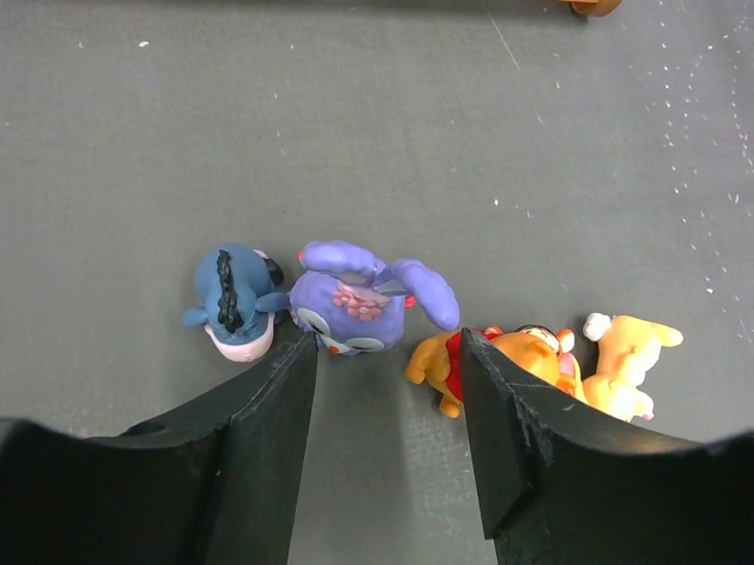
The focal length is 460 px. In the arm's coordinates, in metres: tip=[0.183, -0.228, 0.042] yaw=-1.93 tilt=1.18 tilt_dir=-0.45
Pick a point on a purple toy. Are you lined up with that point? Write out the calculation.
Purple toy: pixel (349, 294)
Spot straight below the gripper: (385, 342)
Error right in the picture ≈ -0.014 m
Error up in the picture ≈ 0.011 m
Picture right, in the arm's axes = (cos(yaw), sin(yaw)) = (cos(-1.93), sin(-1.93)) = (-0.352, -0.936)
Picture up, in the arm's axes = (-sin(yaw), cos(yaw)) = (0.936, -0.352)
Move = error right · picture right + error up · picture up = -0.014 · (-0.352, -0.936) + 0.011 · (0.936, -0.352) = (0.015, 0.009) m
New position = tip + move = (0.183, -0.228) + (0.015, 0.009) = (0.198, -0.219) m
Length of the move = √(0.015² + 0.009²) = 0.017 m
Lined up (within 0.02 m)? 0.017 < 0.02, so yes
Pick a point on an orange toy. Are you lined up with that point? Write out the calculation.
Orange toy: pixel (632, 341)
Spot straight below the gripper: (385, 342)
Error right in the picture ≈ 0.099 m
Error up in the picture ≈ 0.005 m
Picture right, in the arm's axes = (cos(yaw), sin(yaw)) = (cos(-1.93), sin(-1.93)) = (-0.352, -0.936)
Picture up, in the arm's axes = (-sin(yaw), cos(yaw)) = (0.936, -0.352)
Move = error right · picture right + error up · picture up = 0.099 · (-0.352, -0.936) + 0.005 · (0.936, -0.352) = (-0.030, -0.094) m
New position = tip + move = (0.183, -0.228) + (-0.030, -0.094) = (0.153, -0.322) m
Length of the move = √((-0.030)² + (-0.094)²) = 0.099 m
Lined up (within 0.02 m)? 0.099 ≥ 0.02, so no
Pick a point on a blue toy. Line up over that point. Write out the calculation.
Blue toy: pixel (237, 279)
Spot straight below the gripper: (385, 342)
Error right in the picture ≈ -0.047 m
Error up in the picture ≈ 0.017 m
Picture right, in the arm's axes = (cos(yaw), sin(yaw)) = (cos(-1.93), sin(-1.93)) = (-0.352, -0.936)
Picture up, in the arm's axes = (-sin(yaw), cos(yaw)) = (0.936, -0.352)
Move = error right · picture right + error up · picture up = -0.047 · (-0.352, -0.936) + 0.017 · (0.936, -0.352) = (0.032, 0.038) m
New position = tip + move = (0.183, -0.228) + (0.032, 0.038) = (0.215, -0.190) m
Length of the move = √(0.032² + 0.038²) = 0.050 m
Lined up to begin with (within 0.02 m)? 0.050 ≥ 0.02, so no
